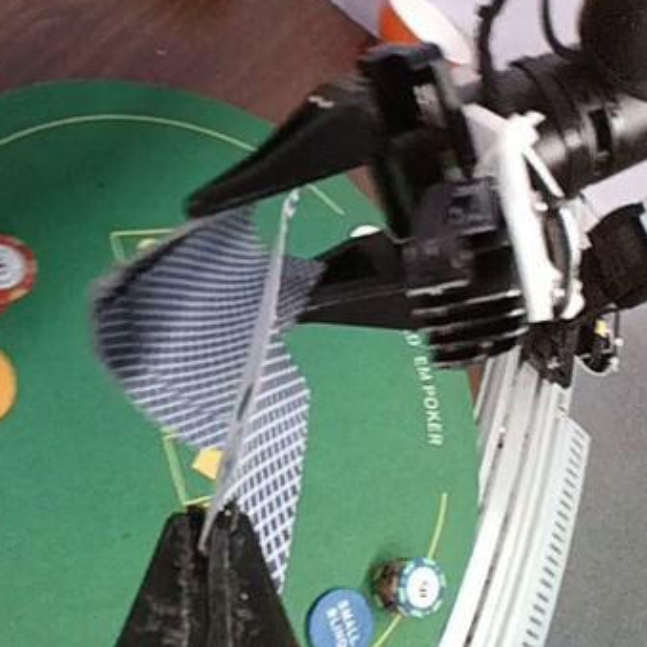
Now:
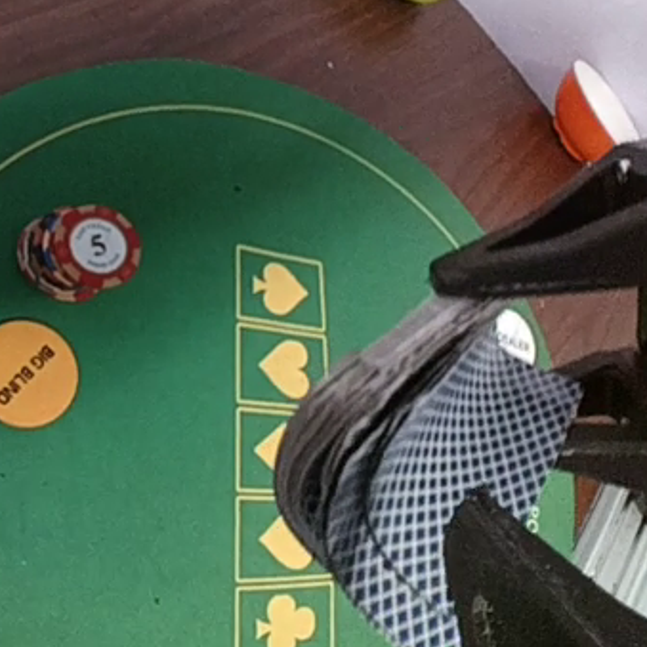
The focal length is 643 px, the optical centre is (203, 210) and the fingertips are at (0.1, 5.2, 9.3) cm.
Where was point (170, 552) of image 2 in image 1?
[125, 494]
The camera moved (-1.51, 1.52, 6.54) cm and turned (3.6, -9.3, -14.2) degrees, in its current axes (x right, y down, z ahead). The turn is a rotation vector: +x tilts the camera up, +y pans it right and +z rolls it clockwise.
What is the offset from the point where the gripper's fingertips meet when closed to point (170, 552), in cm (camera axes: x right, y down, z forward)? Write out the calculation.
Same point in image 1: (125, 494)
Lens distortion: too large to triangulate
Estimated depth ≈ 26.5 cm
Right of the camera ≈ -1.5 cm
Down from the camera ≈ 15.6 cm
Offset = (right, down, depth) - fingertips = (-1.5, 15.6, 26.5) - (0.1, 5.2, 9.3) = (-1.6, 10.4, 17.2) cm
Between the fingers? no
